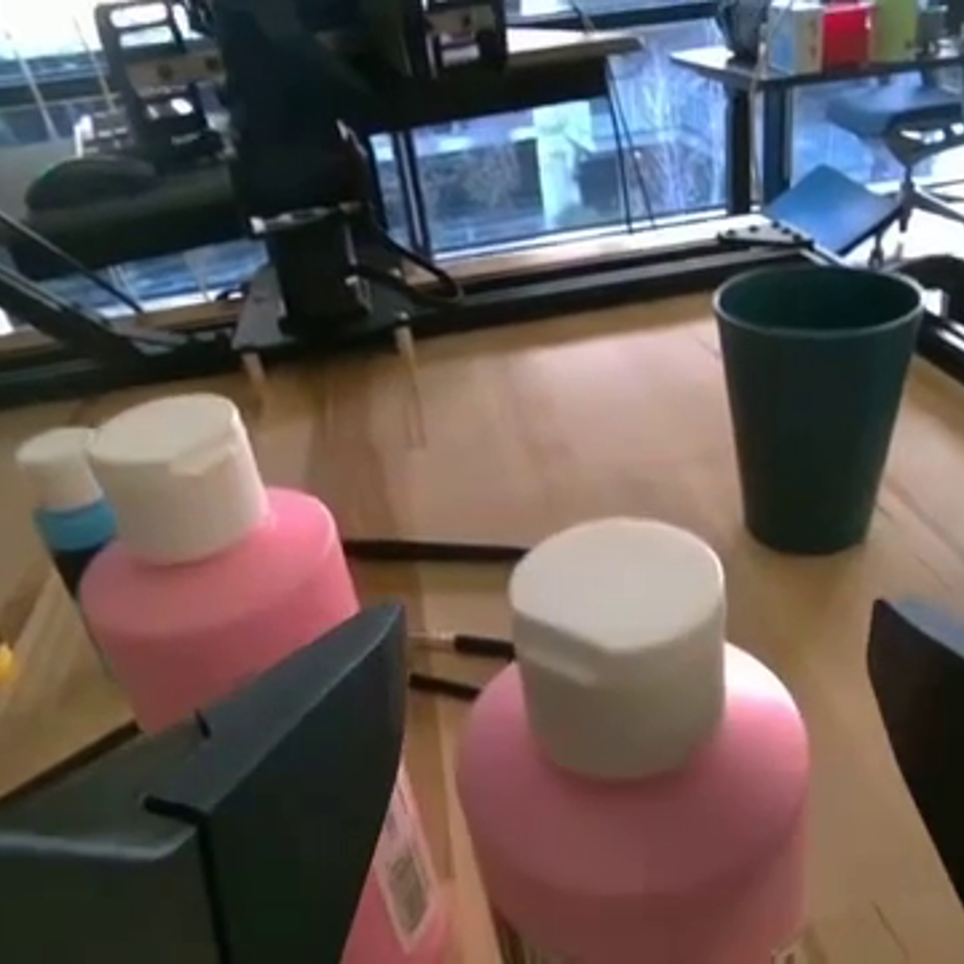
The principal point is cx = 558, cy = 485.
Where is the pink bottle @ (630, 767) located with respect to the camera? Answer as x, y, z in centimetres, with axes x right, y down, z forward. Answer: (0.7, 3.4, 10.3)
